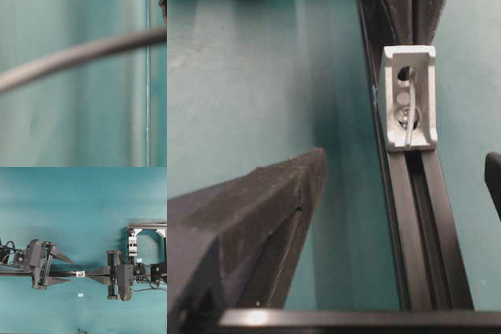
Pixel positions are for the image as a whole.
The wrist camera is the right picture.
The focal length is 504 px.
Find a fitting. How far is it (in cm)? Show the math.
Position in the image: (423, 97)
Edges: (406, 45), (408, 150)
Size in pixels = √((408 - 406)² + (150 - 45)²) = 105 px
Actual size ≈ 3.8 cm
Depth = focal length × actual size / size in pixels = 504 × 3.8 / 105 = 18.2 cm
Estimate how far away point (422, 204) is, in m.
0.18
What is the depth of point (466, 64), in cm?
27.6
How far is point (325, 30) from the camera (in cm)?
27.8
